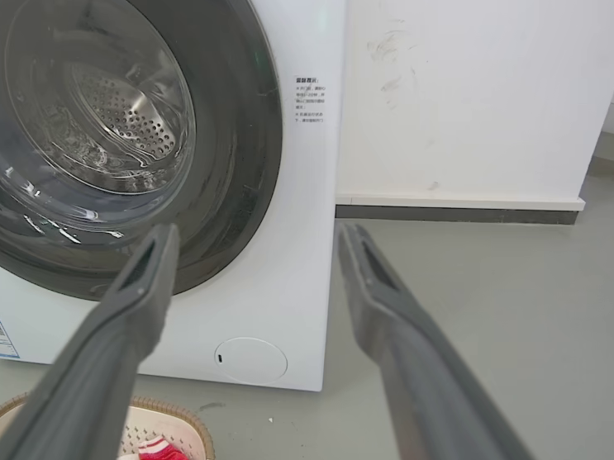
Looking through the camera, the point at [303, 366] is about 63.9 centimetres away.
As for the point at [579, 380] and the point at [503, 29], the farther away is the point at [503, 29].
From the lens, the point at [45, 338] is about 63.4 centimetres away.
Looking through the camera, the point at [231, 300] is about 57.0 centimetres away.
